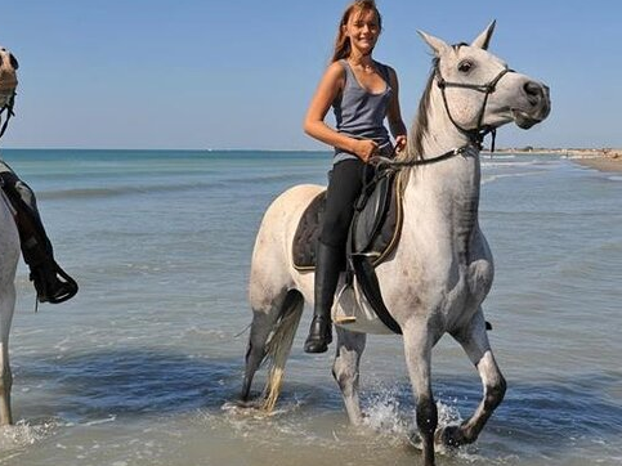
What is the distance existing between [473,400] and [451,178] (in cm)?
264

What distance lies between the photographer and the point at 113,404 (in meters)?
6.79

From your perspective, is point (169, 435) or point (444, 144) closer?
point (444, 144)

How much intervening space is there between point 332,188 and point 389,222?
539mm

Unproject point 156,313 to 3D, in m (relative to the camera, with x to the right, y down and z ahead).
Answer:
(-1.98, 1.03, 10.35)

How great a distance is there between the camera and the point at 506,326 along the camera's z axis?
9.37m

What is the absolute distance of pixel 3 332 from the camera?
5697 mm

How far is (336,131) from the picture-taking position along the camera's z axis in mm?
5328

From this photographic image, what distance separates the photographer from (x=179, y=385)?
7.32 m

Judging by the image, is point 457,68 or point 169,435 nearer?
point 457,68

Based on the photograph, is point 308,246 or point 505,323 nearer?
point 308,246

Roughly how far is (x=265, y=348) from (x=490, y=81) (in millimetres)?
3076

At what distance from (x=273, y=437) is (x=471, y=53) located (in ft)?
10.0

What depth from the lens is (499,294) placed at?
11.3 meters

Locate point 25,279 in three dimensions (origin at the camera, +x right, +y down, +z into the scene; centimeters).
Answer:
(-449, 74, 1274)

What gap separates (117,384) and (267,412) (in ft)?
5.62

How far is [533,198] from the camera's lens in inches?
1241

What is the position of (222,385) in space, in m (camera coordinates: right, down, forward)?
(-0.81, 1.40, 7.34)

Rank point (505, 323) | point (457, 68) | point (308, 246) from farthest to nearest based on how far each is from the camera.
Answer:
point (505, 323)
point (308, 246)
point (457, 68)

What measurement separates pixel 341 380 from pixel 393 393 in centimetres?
102

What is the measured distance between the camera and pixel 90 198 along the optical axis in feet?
112

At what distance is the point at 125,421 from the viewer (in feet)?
20.7

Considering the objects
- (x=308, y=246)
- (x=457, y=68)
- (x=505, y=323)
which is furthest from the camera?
(x=505, y=323)
